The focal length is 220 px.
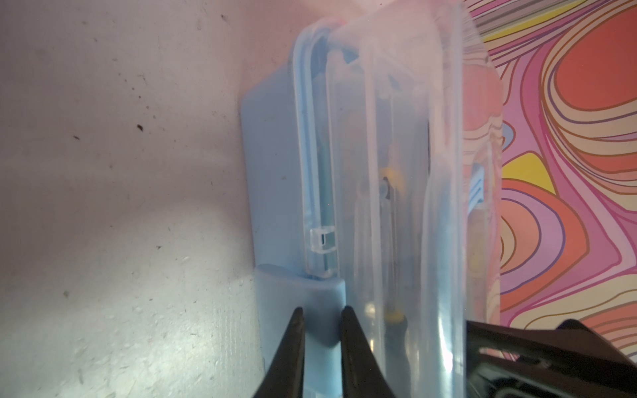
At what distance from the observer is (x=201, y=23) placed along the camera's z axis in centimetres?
13.2

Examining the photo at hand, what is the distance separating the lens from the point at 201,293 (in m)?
0.14

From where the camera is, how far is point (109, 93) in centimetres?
10.5

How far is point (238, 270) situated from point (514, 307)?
2.204 feet

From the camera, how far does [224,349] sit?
14.7cm

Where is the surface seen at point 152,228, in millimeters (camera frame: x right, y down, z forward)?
(-90, 16, 118)

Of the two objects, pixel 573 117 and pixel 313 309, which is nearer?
pixel 313 309

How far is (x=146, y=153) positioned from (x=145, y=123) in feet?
0.05

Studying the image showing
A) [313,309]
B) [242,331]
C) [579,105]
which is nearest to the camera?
[313,309]

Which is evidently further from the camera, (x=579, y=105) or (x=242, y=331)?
(x=579, y=105)

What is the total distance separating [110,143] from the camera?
0.10 meters

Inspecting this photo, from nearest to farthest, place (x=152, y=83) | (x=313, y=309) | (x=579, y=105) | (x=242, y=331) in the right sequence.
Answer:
(x=313, y=309)
(x=152, y=83)
(x=242, y=331)
(x=579, y=105)

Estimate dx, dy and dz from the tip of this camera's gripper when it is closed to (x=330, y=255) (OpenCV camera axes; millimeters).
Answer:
(5, -25, 9)

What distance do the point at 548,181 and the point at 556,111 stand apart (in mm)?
139

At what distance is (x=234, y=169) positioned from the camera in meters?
0.15

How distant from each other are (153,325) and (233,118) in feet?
0.40

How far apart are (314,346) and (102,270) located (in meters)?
0.10

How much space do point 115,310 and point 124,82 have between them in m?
0.10

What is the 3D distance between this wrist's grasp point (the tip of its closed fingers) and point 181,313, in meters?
0.09

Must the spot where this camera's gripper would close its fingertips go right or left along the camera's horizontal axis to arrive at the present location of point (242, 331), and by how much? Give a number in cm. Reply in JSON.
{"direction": "left", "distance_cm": 5.4}

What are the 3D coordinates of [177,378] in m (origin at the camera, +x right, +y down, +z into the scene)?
(-0.082, 0.098, 0.127)

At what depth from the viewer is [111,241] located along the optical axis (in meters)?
0.11

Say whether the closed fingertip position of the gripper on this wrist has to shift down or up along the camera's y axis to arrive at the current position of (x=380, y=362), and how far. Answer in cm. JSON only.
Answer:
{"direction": "down", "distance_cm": 2.2}

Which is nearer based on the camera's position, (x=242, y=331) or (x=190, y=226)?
(x=190, y=226)

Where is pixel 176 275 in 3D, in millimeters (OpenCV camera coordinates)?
(-82, 42, 126)

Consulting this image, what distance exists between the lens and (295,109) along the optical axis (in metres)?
0.10

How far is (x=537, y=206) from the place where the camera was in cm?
49.5
